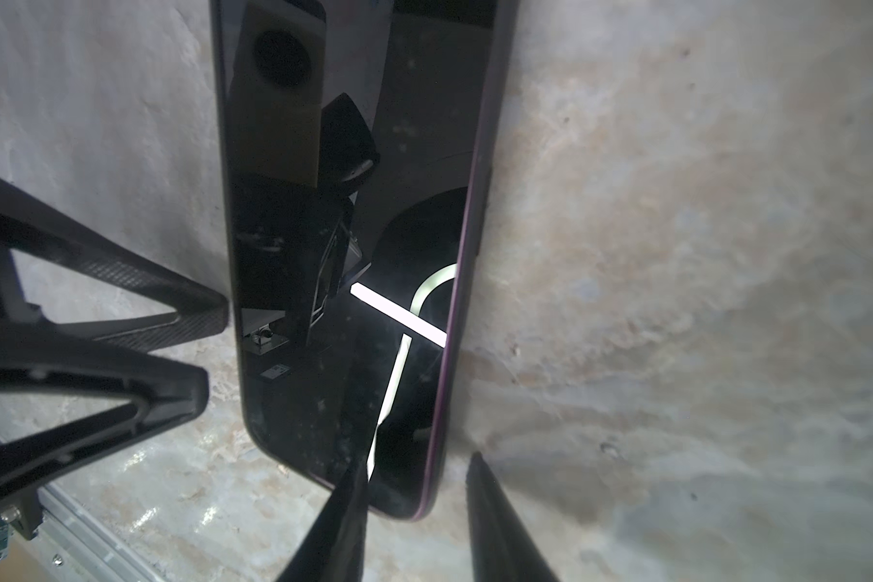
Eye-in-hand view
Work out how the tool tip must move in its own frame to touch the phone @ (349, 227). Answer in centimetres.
left: 1.7, up: 6.2, forward: 2.5
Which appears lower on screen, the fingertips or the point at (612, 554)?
the point at (612, 554)
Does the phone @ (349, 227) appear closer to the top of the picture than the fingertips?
yes
